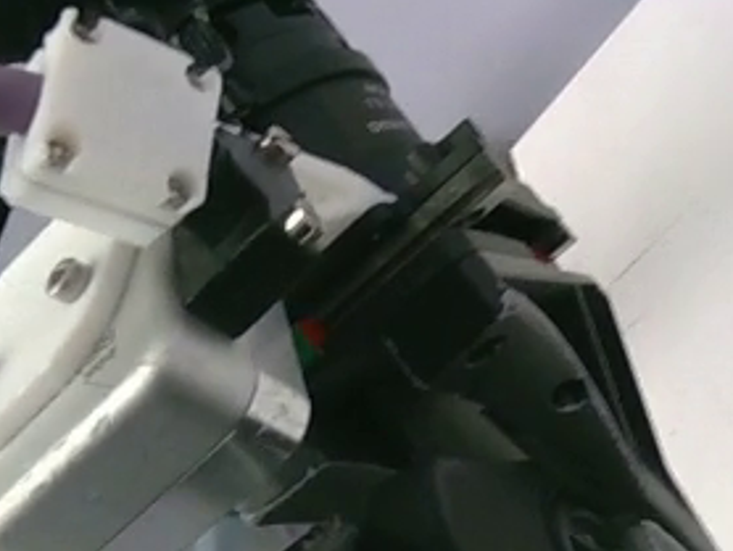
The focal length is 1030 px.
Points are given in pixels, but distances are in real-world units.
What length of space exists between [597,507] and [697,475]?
322mm

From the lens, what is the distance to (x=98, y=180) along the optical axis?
0.127m

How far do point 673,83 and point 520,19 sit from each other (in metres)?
0.158

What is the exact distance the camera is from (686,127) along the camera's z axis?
64.1cm

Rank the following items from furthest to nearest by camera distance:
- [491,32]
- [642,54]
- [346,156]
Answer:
[491,32] → [642,54] → [346,156]

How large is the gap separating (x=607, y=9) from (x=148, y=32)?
632 millimetres

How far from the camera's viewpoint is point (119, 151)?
129 millimetres

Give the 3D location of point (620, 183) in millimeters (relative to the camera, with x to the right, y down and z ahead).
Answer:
(169, -61, 679)

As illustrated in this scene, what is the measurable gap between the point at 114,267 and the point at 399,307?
58 millimetres

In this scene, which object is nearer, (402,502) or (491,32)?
(402,502)

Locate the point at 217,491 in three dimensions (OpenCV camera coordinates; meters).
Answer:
(-0.020, 0.029, 0.137)

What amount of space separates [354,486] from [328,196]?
0.185 ft

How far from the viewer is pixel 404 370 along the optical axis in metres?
0.202

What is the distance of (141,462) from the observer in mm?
129

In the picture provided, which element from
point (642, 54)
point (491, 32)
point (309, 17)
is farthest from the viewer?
point (491, 32)

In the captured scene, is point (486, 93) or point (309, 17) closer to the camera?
point (309, 17)

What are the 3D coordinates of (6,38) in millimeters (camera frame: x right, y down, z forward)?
(-69, -45, 216)

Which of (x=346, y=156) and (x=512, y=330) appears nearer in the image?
(x=512, y=330)

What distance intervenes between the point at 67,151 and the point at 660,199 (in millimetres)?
554

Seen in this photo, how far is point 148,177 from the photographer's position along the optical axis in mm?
130

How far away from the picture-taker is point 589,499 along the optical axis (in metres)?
0.217

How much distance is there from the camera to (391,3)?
784mm

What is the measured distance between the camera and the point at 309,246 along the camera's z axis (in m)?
0.137
